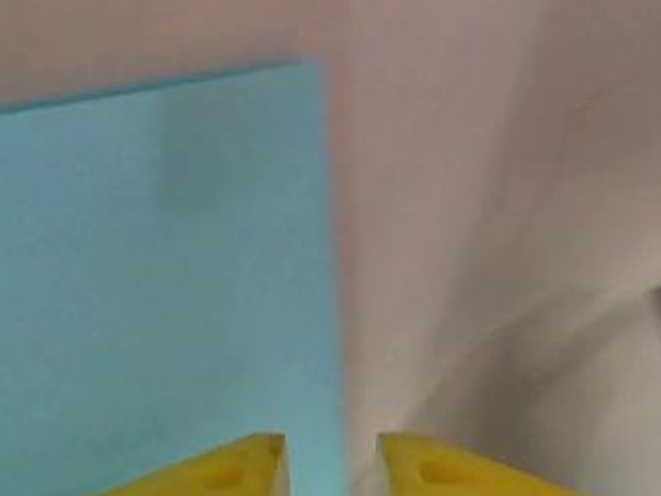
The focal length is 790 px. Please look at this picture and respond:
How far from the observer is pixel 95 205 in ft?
0.304

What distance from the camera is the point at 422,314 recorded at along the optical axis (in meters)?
0.136

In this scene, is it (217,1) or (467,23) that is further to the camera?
(467,23)

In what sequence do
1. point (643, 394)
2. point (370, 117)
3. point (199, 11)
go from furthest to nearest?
point (643, 394) > point (370, 117) > point (199, 11)

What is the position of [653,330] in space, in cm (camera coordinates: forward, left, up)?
(19.5, -7.8, -2.0)

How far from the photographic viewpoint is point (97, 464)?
0.332ft

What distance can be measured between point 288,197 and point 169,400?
0.104 ft

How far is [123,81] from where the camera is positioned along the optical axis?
92 millimetres

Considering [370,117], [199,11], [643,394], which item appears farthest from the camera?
[643,394]

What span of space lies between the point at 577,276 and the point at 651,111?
0.042m

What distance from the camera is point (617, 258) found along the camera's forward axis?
0.577ft

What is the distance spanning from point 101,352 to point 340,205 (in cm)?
4.1

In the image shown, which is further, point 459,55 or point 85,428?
point 459,55

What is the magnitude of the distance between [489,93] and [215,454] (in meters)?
0.080

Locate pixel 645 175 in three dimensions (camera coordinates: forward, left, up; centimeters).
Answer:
(17.7, -7.1, 1.6)

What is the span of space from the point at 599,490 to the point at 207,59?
0.147 metres

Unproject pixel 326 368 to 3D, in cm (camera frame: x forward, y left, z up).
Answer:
(12.4, 0.1, -1.8)

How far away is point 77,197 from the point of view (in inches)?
3.59

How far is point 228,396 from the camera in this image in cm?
11.2

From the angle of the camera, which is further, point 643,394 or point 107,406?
point 643,394

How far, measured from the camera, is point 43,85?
0.281ft

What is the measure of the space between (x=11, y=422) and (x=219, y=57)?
50 mm

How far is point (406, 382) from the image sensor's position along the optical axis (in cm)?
13.7
